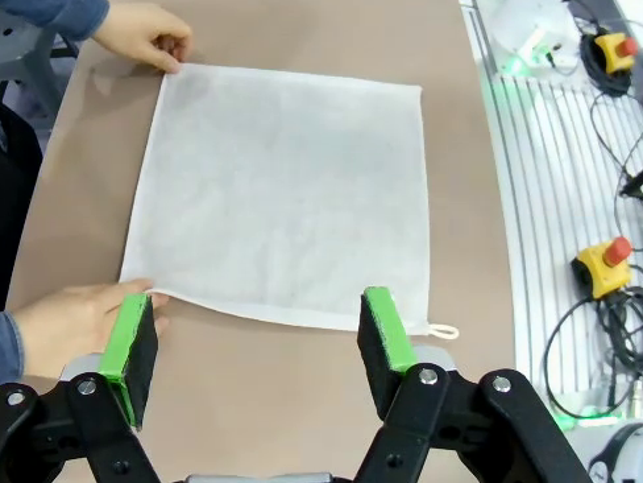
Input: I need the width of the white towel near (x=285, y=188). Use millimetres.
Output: 356
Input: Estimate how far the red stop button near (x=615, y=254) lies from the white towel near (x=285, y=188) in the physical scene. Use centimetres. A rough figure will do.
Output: 52
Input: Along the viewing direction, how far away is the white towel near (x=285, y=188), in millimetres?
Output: 572
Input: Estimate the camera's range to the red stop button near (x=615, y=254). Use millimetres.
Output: 575
